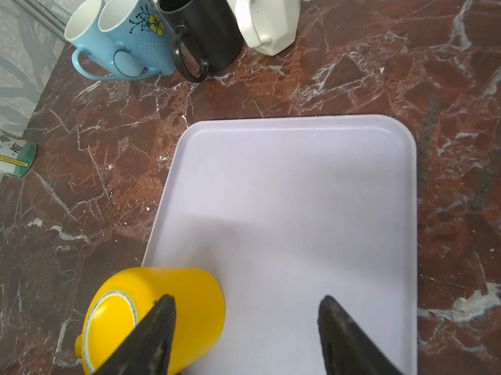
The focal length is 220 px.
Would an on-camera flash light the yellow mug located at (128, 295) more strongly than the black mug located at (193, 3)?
yes

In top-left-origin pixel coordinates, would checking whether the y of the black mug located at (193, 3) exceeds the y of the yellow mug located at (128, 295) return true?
no

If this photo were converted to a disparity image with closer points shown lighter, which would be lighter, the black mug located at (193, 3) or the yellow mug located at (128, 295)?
the yellow mug

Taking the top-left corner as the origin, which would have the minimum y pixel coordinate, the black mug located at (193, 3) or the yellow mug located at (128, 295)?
the black mug

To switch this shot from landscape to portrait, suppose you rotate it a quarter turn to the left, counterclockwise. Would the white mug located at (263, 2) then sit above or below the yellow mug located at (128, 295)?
above

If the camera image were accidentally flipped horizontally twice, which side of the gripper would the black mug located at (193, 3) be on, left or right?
left

